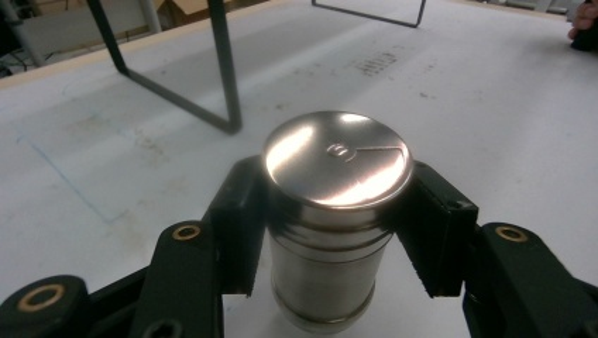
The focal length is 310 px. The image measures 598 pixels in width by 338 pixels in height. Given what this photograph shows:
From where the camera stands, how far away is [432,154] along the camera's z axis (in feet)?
0.79

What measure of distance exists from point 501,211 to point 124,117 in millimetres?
309

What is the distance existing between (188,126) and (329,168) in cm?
21.8

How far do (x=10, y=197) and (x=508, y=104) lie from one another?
0.42 meters

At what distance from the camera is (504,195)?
0.681 feet

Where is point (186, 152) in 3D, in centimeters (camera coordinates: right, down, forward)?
(-8.8, -1.3, 24.0)

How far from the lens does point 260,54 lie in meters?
0.38

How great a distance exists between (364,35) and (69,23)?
5.158ft

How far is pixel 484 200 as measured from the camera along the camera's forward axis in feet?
0.67

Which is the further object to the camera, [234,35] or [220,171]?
[234,35]

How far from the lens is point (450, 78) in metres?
0.34

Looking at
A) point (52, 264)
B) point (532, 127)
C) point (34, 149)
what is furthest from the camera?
point (532, 127)

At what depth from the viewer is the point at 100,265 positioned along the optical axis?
0.553 ft

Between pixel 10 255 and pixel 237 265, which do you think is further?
pixel 10 255

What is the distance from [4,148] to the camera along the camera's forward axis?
24.4 cm

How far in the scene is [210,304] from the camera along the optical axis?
0.167 feet

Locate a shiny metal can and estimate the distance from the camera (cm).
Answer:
[332, 211], 7.1 cm

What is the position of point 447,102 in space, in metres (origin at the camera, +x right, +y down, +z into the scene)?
(0.145, -0.066, 0.298)
